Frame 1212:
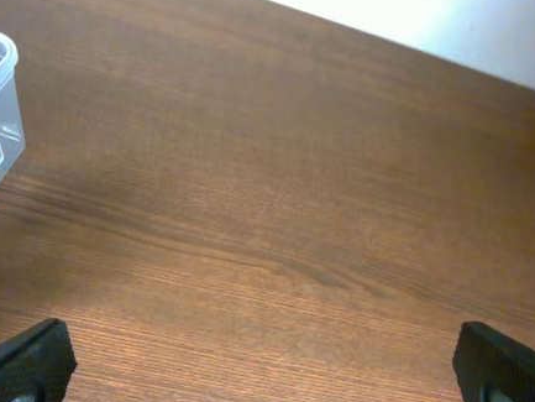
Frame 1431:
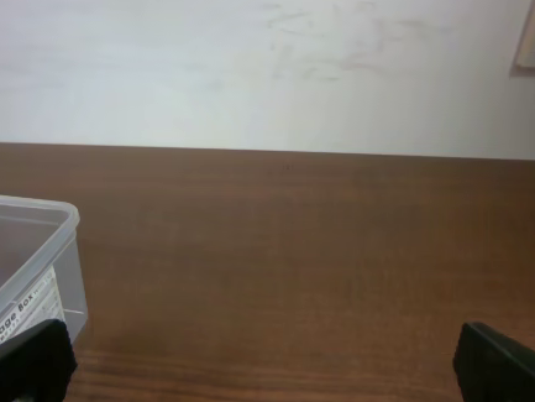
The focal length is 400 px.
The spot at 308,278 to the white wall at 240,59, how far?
34.0cm

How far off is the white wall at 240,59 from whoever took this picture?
56.3cm

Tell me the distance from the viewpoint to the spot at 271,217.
46.5cm

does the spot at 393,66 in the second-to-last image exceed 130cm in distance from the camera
nope

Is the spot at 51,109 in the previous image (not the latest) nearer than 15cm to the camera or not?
nope

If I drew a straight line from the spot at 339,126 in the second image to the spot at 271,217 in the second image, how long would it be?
22.3cm

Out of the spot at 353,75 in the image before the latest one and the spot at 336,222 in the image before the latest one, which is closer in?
the spot at 336,222 in the image before the latest one

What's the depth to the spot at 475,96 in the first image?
59.4cm

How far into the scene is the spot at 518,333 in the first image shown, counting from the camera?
37.9cm

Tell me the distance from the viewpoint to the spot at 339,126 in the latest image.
61.1cm

